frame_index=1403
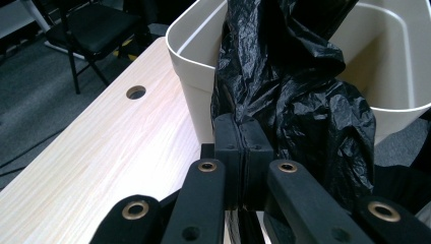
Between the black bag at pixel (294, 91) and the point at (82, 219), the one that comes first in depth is the black bag at pixel (294, 91).
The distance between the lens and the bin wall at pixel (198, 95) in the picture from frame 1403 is 17 centimetres.
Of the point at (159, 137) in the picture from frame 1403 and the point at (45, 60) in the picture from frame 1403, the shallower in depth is the point at (159, 137) in the picture from frame 1403.
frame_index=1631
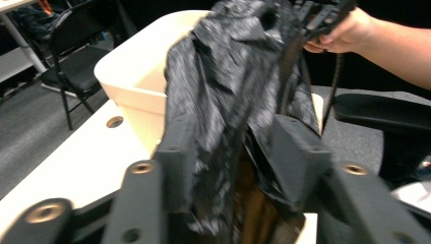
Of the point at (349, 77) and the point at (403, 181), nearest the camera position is the point at (403, 181).
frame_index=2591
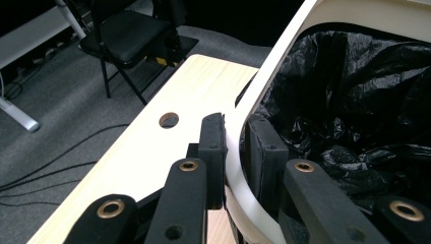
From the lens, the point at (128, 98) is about 151 centimetres away.
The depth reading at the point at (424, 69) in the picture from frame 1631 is 36 centimetres.
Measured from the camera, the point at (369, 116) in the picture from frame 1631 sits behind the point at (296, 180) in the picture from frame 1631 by 36 centimetres.
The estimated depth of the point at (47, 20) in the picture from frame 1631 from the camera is 182 centimetres.
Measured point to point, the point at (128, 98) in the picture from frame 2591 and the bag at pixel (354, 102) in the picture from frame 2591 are 151 centimetres apart.
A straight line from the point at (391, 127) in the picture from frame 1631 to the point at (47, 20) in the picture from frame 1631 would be 239 centimetres long.
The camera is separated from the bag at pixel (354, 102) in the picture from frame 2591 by 19 centimetres.
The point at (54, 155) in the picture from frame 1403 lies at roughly 45 centimetres from the camera.
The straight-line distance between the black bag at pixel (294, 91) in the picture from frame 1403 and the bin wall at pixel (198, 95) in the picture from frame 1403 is 8 centimetres.
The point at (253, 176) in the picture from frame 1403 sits 8 centimetres from the camera.
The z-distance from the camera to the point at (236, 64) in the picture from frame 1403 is 12 centimetres.
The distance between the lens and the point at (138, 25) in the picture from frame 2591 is 122 centimetres.
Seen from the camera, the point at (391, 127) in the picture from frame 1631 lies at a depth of 43 centimetres.
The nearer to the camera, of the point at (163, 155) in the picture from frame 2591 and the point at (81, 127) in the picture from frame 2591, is the point at (163, 155) in the picture from frame 2591.
